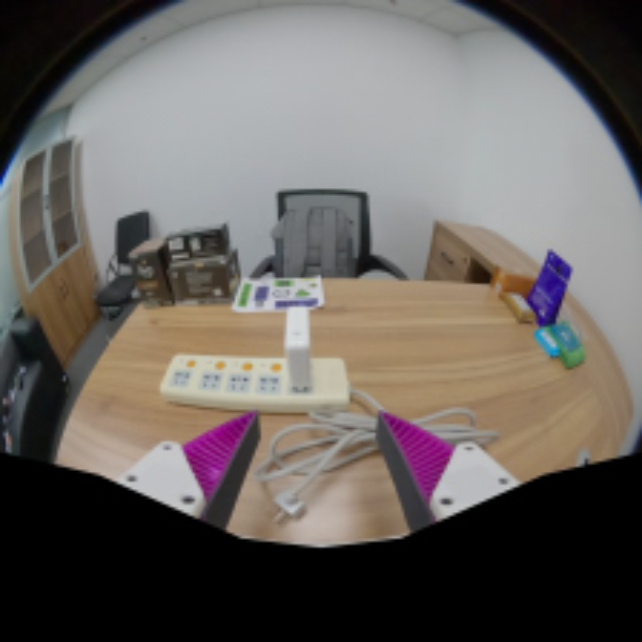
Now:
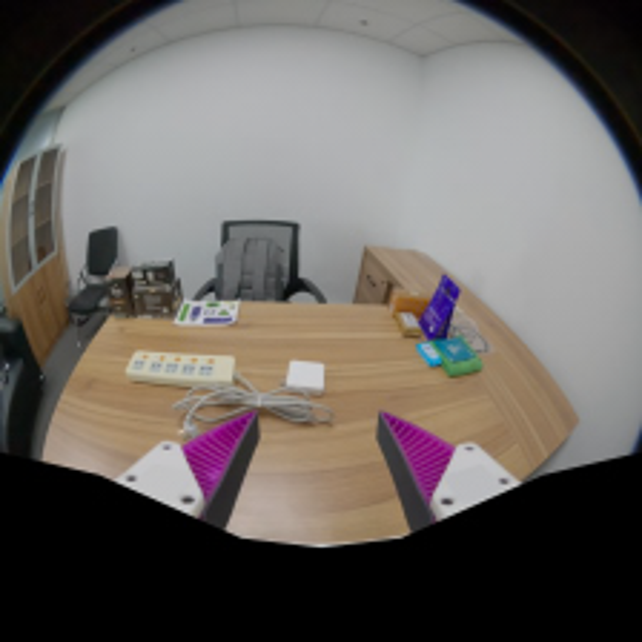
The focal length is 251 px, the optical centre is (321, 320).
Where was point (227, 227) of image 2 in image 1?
[283, 198]
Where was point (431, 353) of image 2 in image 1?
[550, 342]
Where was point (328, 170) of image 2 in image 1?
[385, 140]
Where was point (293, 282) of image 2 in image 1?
[365, 259]
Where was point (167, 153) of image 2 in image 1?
[201, 128]
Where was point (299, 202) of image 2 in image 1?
[357, 173]
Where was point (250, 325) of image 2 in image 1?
[344, 309]
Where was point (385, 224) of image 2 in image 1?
[448, 199]
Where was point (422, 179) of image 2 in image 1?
[482, 152]
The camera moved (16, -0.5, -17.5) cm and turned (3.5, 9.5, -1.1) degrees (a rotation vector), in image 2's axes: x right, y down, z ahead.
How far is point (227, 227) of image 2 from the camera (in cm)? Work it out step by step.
Match in image 1: (283, 198)
Lens distortion: too large to triangulate
Depth ≈ 116.7 cm
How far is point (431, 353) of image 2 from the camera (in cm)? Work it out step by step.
Match in image 1: (550, 342)
Lens distortion: too large to triangulate
Depth ≈ 64.1 cm
